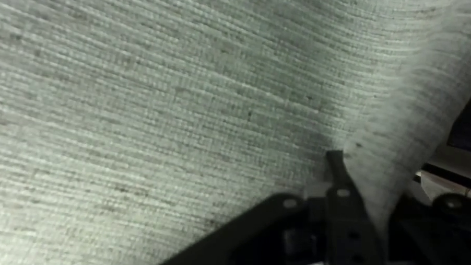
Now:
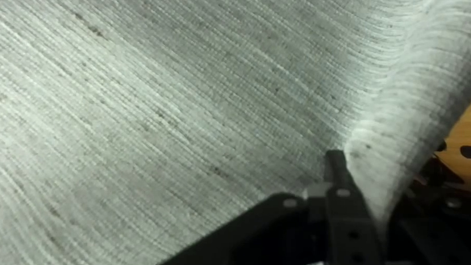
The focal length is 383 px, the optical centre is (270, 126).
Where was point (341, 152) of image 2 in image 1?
moved
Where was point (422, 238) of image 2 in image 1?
on the gripper
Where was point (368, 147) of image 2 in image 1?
moved
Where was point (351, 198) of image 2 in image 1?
on the gripper
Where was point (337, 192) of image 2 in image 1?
on the gripper
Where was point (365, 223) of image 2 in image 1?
on the gripper
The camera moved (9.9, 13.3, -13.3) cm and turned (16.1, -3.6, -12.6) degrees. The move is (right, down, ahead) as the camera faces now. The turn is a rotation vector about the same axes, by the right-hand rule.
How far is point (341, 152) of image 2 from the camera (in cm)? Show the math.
In image 1: it moved, so can't triangulate
Estimated depth ≈ 16.3 cm
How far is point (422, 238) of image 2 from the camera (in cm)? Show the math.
In image 1: it moves with the camera, so can't triangulate
Estimated depth ≈ 9.6 cm
